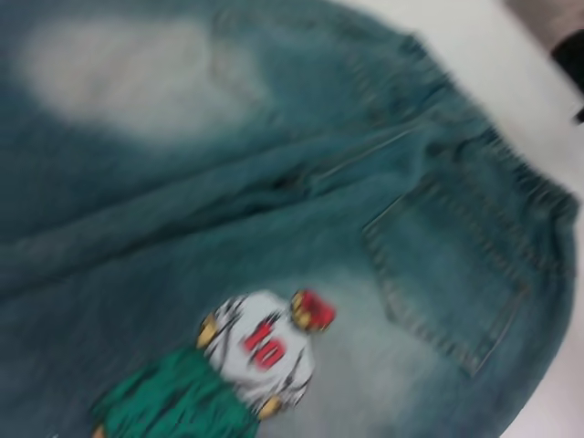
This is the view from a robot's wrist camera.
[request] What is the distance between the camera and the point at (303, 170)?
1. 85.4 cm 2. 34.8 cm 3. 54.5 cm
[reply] 2. 34.8 cm
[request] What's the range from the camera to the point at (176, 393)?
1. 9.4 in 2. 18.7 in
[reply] 1. 9.4 in
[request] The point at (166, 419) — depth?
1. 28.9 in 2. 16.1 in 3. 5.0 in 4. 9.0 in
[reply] 4. 9.0 in
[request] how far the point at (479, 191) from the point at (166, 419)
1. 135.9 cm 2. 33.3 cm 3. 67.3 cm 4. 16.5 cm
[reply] 2. 33.3 cm
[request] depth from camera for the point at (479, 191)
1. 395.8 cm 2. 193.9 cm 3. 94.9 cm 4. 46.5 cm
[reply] 4. 46.5 cm
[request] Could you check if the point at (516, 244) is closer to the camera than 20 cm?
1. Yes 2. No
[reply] 2. No
